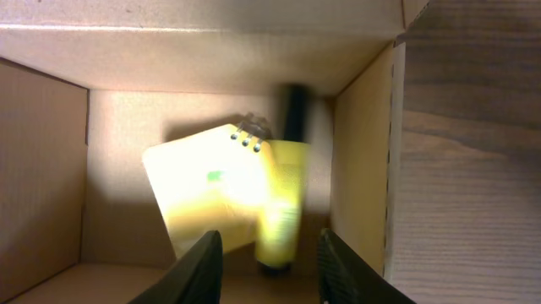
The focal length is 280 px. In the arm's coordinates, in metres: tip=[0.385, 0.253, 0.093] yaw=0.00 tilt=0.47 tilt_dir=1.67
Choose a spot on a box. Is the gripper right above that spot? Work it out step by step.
Box: at (130, 73)
Going straight down, the gripper lands at: (275, 209)
Gap right in the picture ≈ -0.083 m
Gap up in the picture ≈ 0.083 m
Picture right, in the arm's axes = (cos(yaw), sin(yaw)) = (cos(0.00), sin(0.00)) = (1.000, 0.000)
Picture up, in the arm's axes = (-sin(yaw), cos(yaw)) = (0.000, 1.000)
Move = gap right × picture right + gap up × picture up = -0.083 × (1.000, 0.000) + 0.083 × (0.000, 1.000) = (-0.083, 0.083) m
New position = tip + move = (0.385, 0.253) + (-0.083, 0.083) = (0.302, 0.336) m
Length of the move = √((-0.083)² + 0.083²) = 0.117 m
Lined up (within 0.02 m)? 0.117 ≥ 0.02, so no
